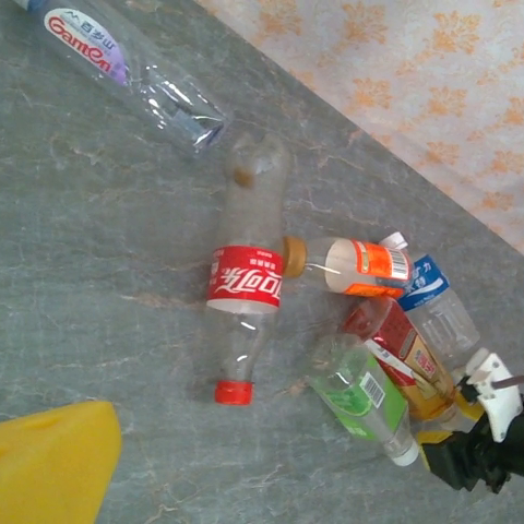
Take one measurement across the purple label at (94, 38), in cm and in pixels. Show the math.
True size ≈ 2.6 cm
Endpoints: (82, 55), (103, 27)
Size in pixels = √((103 − 82)² + (55 − 27)²) = 35 px
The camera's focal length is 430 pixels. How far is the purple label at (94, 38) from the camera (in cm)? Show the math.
Depth = focal length × true size ÷ size in pixels = 430 × 2.6 ÷ 35 = 31.9 cm
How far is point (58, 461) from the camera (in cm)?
7.5
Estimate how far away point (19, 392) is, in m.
0.29
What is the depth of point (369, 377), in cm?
41.0
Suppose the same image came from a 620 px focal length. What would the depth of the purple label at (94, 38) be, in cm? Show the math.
Depth = focal length × true size ÷ size in pixels = 620 × 2.6 ÷ 35 = 46.1 cm
